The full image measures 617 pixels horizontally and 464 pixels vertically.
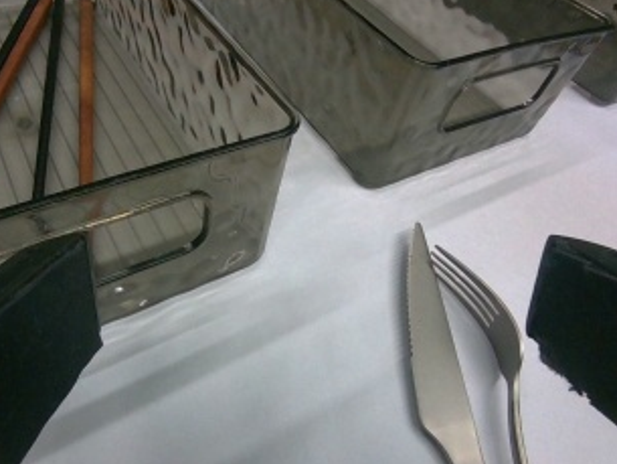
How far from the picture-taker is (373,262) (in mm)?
215

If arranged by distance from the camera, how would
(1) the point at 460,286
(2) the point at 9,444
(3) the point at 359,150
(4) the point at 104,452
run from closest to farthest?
1. (2) the point at 9,444
2. (4) the point at 104,452
3. (1) the point at 460,286
4. (3) the point at 359,150

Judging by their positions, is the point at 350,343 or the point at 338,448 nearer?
the point at 338,448

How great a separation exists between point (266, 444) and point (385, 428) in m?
0.046

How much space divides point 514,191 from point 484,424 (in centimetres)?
14.8

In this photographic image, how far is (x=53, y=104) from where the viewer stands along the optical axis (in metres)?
0.233

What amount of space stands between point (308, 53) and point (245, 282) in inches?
5.30

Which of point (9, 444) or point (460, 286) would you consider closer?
point (9, 444)

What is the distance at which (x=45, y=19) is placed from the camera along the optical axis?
0.278 metres

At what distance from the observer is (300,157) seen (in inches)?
9.91

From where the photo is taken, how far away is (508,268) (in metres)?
0.232

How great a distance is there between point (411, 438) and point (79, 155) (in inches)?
7.73

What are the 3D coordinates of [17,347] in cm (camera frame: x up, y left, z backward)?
(-1.7, 4.3, -6.0)

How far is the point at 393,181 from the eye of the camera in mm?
250

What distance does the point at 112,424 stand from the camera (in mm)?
146

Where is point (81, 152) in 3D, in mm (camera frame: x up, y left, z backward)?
(40, 113, -210)

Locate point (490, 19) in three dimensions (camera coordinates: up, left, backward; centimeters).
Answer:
(14.7, -12.5, -31.4)

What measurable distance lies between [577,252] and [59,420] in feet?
0.520

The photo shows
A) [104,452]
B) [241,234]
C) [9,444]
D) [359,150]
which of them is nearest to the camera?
[9,444]

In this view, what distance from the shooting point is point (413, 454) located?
163 mm

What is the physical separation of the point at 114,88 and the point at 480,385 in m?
0.247

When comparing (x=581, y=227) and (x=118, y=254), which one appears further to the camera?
(x=581, y=227)

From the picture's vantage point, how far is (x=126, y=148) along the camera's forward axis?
0.737ft
